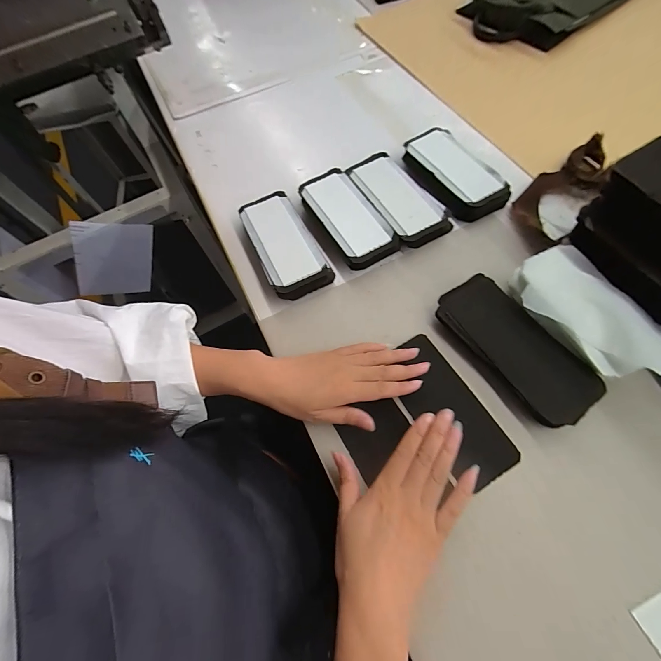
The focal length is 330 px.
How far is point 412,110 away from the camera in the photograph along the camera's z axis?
65.6 centimetres

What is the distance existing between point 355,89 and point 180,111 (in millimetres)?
334

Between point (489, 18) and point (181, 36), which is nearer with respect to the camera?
point (489, 18)

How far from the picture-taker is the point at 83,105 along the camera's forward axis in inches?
34.60

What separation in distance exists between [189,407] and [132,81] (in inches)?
25.80

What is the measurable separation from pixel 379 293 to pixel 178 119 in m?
0.52

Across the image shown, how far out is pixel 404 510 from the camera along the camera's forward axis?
285 mm

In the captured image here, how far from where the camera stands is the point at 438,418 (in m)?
0.32

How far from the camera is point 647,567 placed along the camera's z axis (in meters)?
0.29

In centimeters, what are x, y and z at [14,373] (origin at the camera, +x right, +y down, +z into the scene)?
(-19.8, 2.7, 20.6)

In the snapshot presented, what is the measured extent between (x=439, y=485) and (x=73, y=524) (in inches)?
10.49

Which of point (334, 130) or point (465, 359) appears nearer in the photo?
point (465, 359)

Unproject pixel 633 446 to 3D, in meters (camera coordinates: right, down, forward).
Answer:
(0.296, 0.113, 0.322)

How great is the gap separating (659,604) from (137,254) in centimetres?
92.1

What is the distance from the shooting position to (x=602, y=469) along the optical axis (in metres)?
0.32

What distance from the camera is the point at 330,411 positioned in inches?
13.32

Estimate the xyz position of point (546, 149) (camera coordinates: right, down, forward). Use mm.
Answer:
(496, -416, 758)

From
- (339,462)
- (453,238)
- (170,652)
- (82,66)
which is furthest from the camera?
(82,66)

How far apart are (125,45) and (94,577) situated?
2.369 ft

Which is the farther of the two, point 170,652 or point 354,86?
point 354,86

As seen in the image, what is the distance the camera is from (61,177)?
0.73 meters

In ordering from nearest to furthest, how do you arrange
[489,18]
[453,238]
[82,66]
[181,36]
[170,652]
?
[170,652] → [453,238] → [82,66] → [489,18] → [181,36]

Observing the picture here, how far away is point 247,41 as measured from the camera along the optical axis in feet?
2.99
